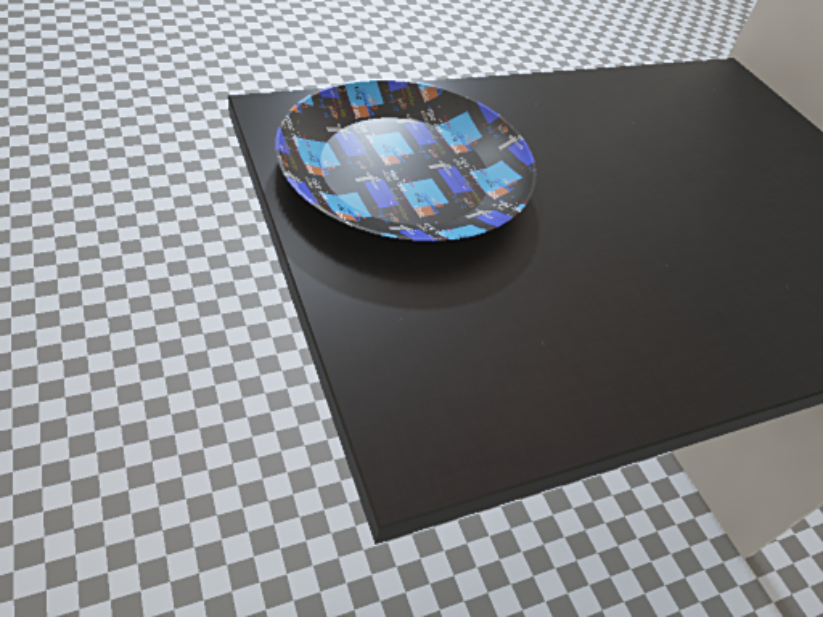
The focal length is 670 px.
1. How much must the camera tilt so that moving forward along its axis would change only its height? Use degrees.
42
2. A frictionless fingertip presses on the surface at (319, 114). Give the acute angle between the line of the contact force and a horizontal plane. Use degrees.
63
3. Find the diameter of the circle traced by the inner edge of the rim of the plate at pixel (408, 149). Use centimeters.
26.7
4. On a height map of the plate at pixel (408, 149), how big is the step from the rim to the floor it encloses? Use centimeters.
2.3
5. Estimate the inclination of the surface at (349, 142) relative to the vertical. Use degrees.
90
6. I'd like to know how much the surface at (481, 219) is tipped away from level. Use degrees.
27
